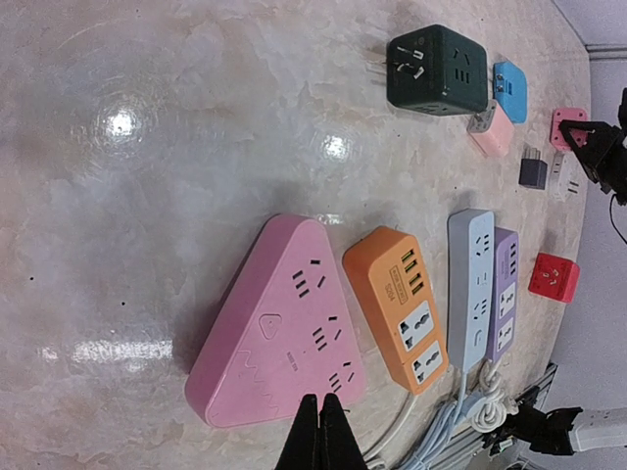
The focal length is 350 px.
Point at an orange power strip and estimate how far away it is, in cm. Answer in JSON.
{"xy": [386, 271], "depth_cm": 23.3}
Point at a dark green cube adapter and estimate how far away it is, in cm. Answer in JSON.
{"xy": [436, 68], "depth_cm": 19.9}
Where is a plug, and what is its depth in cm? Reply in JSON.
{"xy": [491, 127], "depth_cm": 28.0}
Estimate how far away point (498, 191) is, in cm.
34.7
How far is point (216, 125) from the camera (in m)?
0.189
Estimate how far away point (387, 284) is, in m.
0.236
